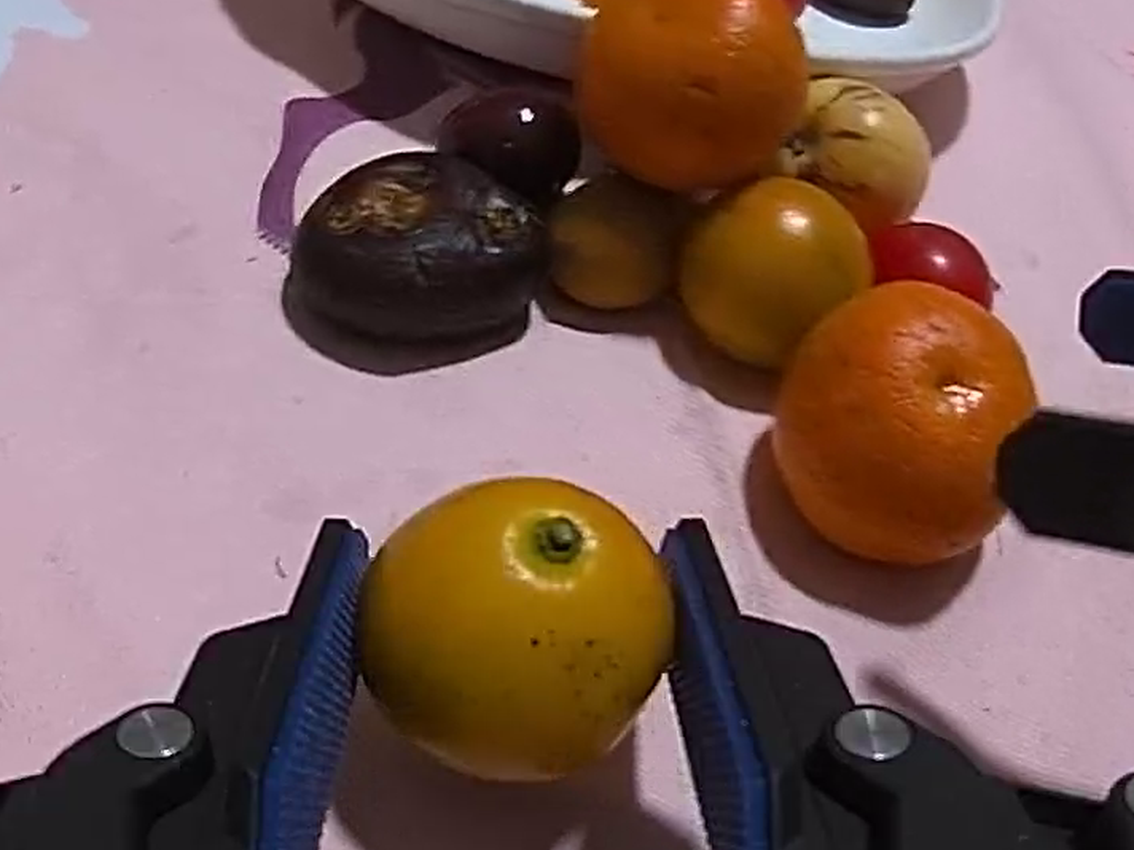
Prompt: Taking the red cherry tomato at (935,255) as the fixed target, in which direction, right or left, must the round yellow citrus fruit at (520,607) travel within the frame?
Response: right

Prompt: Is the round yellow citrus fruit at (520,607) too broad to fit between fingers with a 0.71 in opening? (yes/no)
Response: yes

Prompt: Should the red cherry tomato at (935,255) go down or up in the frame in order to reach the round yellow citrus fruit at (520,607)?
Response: down

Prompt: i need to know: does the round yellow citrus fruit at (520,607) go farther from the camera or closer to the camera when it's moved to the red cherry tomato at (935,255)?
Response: farther

